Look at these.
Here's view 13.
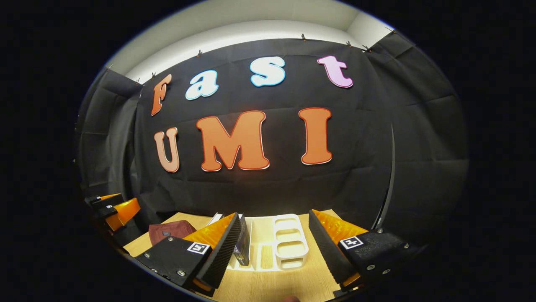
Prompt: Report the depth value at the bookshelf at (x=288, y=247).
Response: 324mm.

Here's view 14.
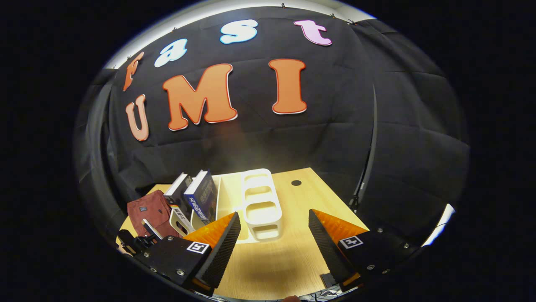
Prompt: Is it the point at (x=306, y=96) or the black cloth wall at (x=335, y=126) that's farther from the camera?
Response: The black cloth wall at (x=335, y=126).

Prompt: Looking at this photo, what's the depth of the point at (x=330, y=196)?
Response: 546mm.

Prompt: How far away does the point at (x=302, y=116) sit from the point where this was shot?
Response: 597mm.

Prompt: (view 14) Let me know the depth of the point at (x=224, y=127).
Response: 568mm.

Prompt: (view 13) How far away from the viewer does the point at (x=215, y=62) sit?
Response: 558mm.

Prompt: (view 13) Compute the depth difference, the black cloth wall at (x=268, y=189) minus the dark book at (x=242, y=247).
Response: 321mm.

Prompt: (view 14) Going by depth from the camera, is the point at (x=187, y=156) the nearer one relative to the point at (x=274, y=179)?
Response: Yes.

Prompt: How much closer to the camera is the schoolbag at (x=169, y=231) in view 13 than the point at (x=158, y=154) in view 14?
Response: 195mm.

